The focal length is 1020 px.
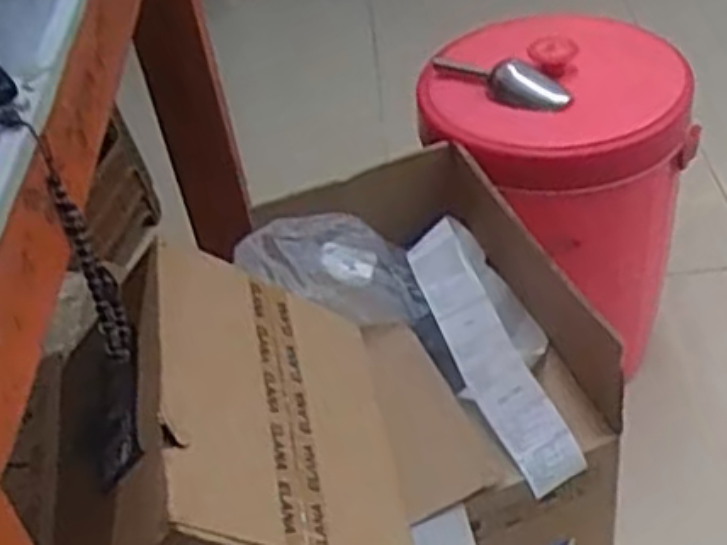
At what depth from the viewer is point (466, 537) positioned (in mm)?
973

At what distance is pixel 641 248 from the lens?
4.186 ft

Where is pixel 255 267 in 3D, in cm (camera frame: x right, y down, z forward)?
(-11.8, -0.5, 112.6)

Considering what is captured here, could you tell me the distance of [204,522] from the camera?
29.38 inches

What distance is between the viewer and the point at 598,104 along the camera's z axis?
1.238 meters

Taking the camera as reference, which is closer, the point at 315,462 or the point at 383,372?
the point at 315,462

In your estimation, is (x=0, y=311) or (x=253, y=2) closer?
(x=0, y=311)

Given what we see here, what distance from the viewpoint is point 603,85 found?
1.240 meters

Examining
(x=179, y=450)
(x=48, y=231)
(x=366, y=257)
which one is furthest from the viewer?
(x=366, y=257)

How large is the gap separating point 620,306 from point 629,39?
13.38 inches

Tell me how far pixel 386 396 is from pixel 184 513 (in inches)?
13.37

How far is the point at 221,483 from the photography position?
78.0 centimetres

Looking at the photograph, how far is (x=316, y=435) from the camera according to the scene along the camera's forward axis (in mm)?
911

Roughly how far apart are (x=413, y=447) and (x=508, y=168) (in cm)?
40.7

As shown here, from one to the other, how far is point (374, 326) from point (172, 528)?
0.464m

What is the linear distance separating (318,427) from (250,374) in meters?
0.087

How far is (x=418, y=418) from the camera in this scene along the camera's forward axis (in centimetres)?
103.5

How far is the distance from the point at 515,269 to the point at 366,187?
0.734 ft

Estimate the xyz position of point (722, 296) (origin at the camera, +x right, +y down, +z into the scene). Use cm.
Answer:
(59.1, 3.9, 164.8)

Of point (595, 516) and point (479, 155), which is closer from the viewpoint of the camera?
point (595, 516)

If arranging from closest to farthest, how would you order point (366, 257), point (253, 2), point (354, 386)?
point (354, 386), point (366, 257), point (253, 2)

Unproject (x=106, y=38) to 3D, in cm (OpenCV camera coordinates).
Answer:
(-18.2, -16.6, 74.8)

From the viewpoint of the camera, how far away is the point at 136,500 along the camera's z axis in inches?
30.18
